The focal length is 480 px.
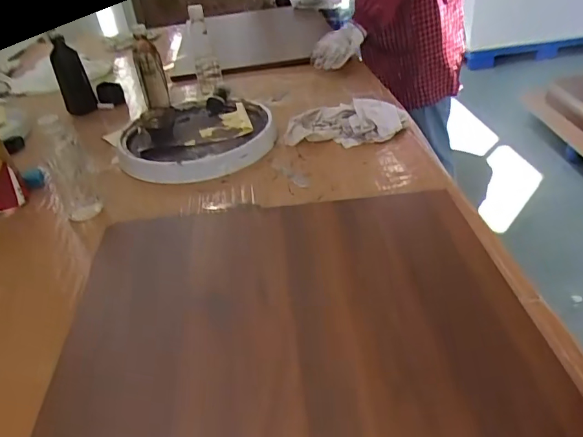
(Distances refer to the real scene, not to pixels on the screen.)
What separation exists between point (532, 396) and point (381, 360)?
0.147 m

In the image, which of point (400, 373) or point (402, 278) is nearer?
point (400, 373)

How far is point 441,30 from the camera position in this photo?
1565 mm

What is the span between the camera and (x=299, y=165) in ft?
2.808

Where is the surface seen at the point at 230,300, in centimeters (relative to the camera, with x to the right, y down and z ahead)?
(-7.0, 9.4, 54.9)

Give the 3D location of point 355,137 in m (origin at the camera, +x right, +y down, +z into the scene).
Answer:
(0.123, -0.156, 0.919)

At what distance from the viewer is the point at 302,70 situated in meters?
1.304

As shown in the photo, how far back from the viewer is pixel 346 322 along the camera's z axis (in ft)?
1.807

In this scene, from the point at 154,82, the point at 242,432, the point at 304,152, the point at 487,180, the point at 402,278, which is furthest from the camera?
the point at 487,180

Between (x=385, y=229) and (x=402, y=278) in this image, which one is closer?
(x=402, y=278)

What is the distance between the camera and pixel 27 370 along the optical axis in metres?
0.512

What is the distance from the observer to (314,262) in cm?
61.8

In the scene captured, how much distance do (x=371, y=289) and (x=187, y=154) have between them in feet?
1.458

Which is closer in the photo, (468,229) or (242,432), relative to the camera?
(242,432)

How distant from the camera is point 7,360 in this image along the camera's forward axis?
53.3 cm

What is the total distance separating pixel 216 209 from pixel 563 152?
7.810 feet

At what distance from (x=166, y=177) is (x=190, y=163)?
58 mm

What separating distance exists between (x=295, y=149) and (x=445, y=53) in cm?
94.6

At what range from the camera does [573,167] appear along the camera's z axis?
2.433m

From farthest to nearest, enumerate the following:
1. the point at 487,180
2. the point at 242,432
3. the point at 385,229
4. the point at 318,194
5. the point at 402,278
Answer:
the point at 487,180 → the point at 318,194 → the point at 385,229 → the point at 402,278 → the point at 242,432

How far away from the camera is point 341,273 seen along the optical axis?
23.92 inches

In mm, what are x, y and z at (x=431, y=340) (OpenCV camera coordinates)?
(153, 133, 523)

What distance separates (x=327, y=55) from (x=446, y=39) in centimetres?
52.5
